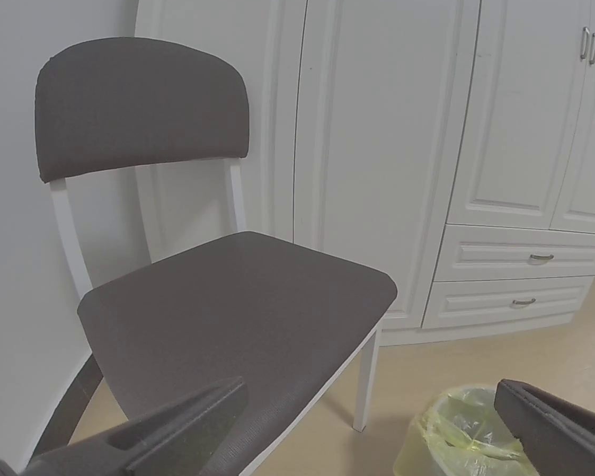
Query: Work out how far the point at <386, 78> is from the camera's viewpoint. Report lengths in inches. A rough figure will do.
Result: 21 in
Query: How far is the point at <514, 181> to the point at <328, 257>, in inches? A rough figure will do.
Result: 23 in
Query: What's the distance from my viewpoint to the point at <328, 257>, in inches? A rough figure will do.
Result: 19 in
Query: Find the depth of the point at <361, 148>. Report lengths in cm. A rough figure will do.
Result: 61 cm
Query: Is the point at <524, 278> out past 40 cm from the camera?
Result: yes
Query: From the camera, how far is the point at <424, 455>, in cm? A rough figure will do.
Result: 31 cm
